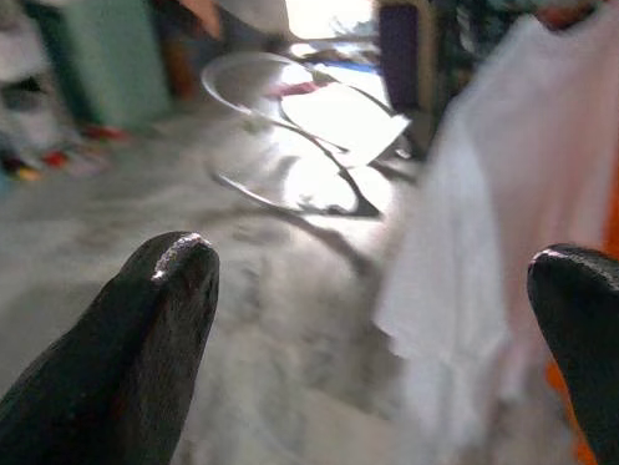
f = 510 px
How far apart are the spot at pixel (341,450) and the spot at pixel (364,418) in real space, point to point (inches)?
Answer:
3.1 in
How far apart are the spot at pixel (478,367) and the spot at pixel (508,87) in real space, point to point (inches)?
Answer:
12.3 in
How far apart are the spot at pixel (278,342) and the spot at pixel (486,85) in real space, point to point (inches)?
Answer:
32.8 in
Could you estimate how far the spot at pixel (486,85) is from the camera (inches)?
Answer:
17.9 in
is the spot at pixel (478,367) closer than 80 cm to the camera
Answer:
yes
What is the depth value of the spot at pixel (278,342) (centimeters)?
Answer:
115.7 cm
